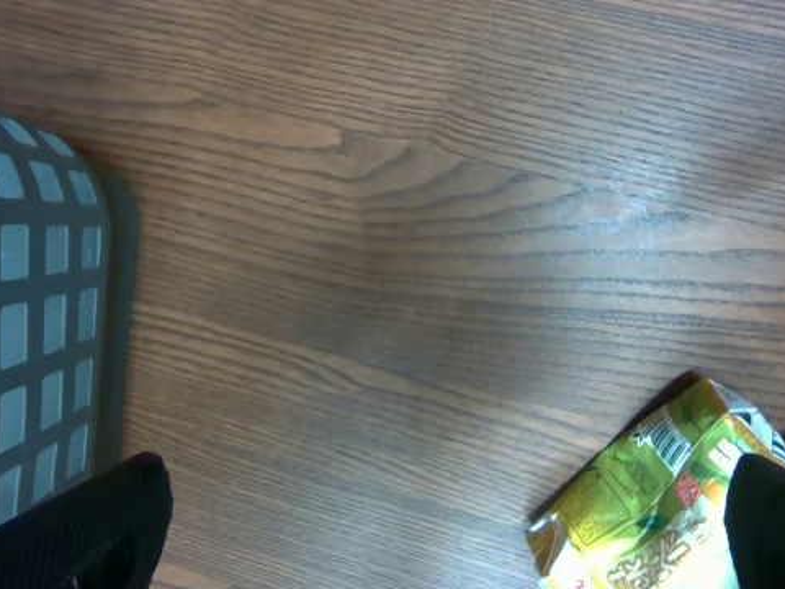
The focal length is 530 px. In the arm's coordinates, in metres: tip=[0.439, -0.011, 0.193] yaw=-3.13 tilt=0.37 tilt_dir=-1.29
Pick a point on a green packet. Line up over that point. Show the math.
Green packet: at (627, 534)
Going straight down, the gripper lands at: (473, 320)
Gap right in the picture ≈ 0.079 m
Gap up in the picture ≈ -0.097 m
Picture right, in the arm's axes = (cos(yaw), sin(yaw)) = (cos(-3.13), sin(-3.13)) = (-1.000, -0.012)
Picture up, in the arm's axes = (-sin(yaw), cos(yaw)) = (0.012, -1.000)
Move = gap right × picture right + gap up × picture up = 0.079 × (-1.000, -0.012) + (-0.097) × (0.012, -1.000) = (-0.080, 0.096) m
Goal = tip + move = (0.439, -0.011) + (-0.080, 0.096) = (0.359, 0.085) m
Length of the move = √((-0.080)² + 0.096²) = 0.125 m
Lined up already (within 0.02 m)? 0.125 ≥ 0.02, so no
